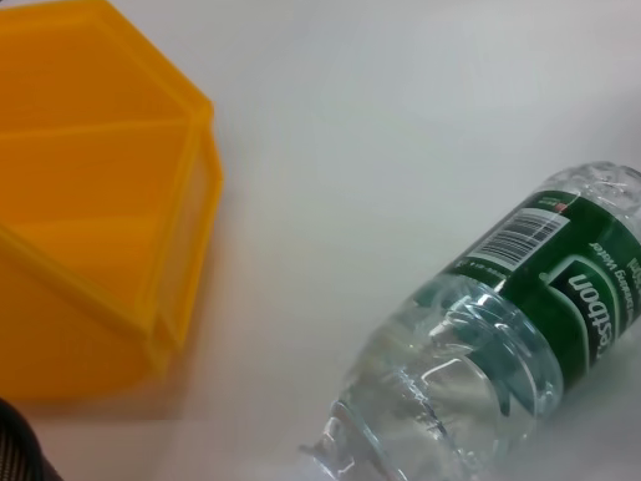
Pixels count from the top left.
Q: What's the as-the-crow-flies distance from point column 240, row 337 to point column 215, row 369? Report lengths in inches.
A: 0.7 inches
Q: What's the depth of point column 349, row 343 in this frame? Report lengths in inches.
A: 12.8 inches
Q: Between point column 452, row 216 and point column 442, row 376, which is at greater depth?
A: point column 452, row 216
